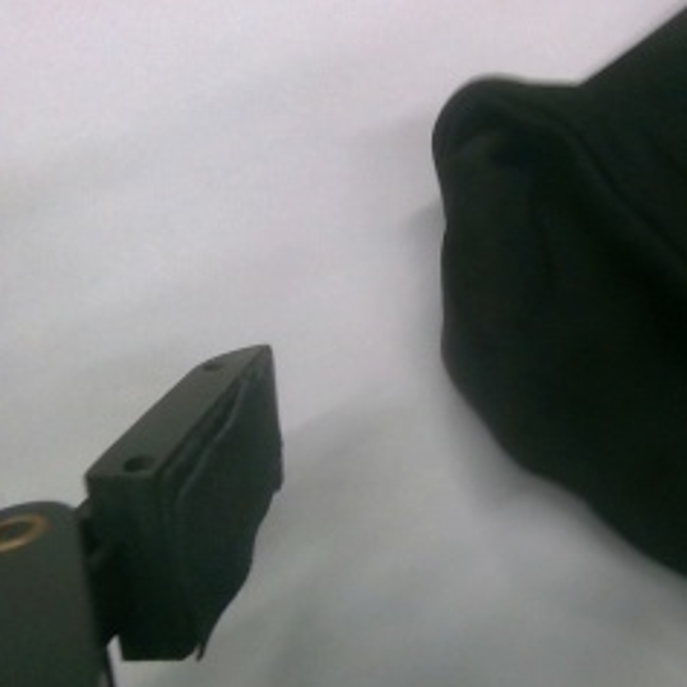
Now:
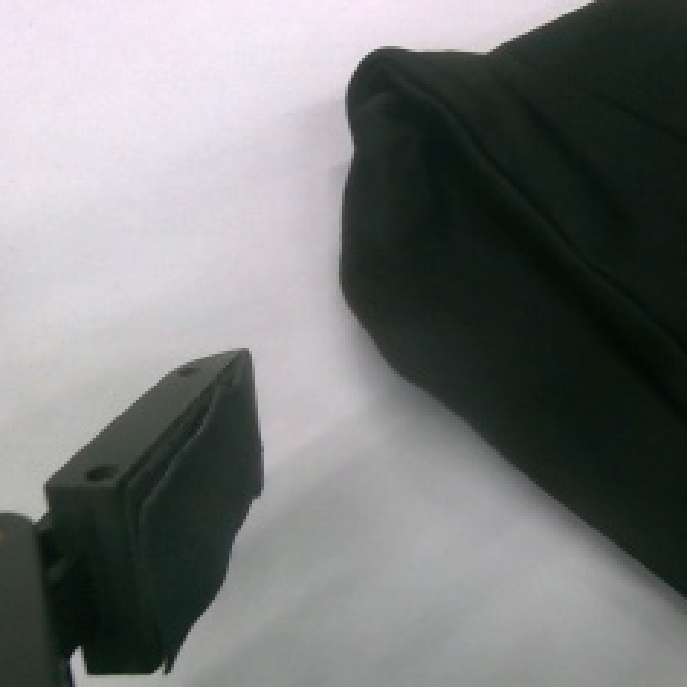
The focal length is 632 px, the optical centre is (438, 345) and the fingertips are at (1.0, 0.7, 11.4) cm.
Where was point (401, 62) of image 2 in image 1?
[509, 92]
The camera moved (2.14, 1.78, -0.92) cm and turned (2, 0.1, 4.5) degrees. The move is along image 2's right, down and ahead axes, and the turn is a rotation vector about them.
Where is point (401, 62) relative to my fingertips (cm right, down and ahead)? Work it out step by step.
In image 1: (509, 92)
Lens distortion: small
Without the rotation = (509, 92) rotated by (-2, -0.1, -4.5) degrees = (488, 113)
Parallax in x = 488 - 401 = 87 px
Pixels from centre = 488 - 438 = 50 px
Depth = (focal length · move right - pixels from centre · move ahead) / parallax = (632 · 2.14 - 50 · (-0.92)) / 87 = (1352.48 - (-46)) / 87 = 1398.48 / 87 = 16.1 cm
Right of the camera = (x - centre x) · depth / focal length = (401 - 438) · 16.1 / 632 = -0.9 cm
Down from the camera = (y - centre y) · depth / focal length = (62 - 345) · 16.1 / 632 = -7.2 cm
Offset = (right, down, depth) - fingertips = (-0.9, -7.2, 16.1) - (1.0, 0.7, 11.4) = (-1.9, -7.9, 4.7) cm
Between the fingers? no
